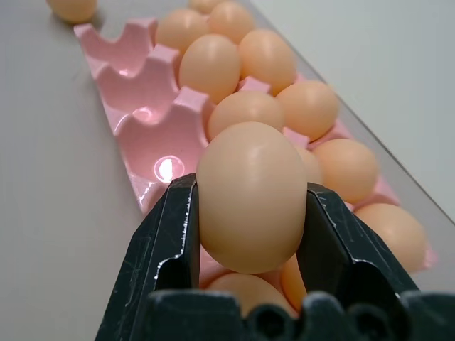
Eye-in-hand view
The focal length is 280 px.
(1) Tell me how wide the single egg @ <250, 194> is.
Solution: 31 millimeters
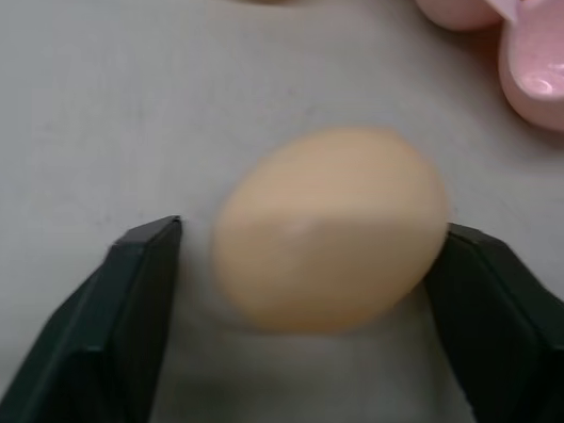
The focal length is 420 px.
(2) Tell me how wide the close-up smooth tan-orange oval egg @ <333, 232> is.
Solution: 47 millimeters
